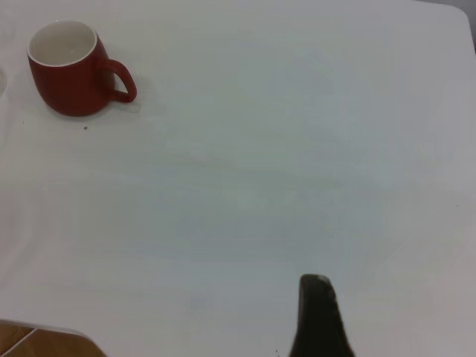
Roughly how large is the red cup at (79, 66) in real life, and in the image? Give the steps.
Actual size ≈ 11.2 cm
Edge pixels: (65, 21), (94, 113)
Apparent size = √((94 - 65)² + (113 - 21)²) = 96 px
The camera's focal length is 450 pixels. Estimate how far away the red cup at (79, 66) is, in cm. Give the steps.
Depth = focal length · actual size / apparent size = 450 · 11.2 / 96 = 52.5 cm
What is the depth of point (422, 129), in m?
0.585
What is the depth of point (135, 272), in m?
0.481
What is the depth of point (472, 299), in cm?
47.3
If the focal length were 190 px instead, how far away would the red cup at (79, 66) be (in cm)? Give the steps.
Depth = focal length · actual size / apparent size = 190 · 11.2 / 96 = 22.2 cm
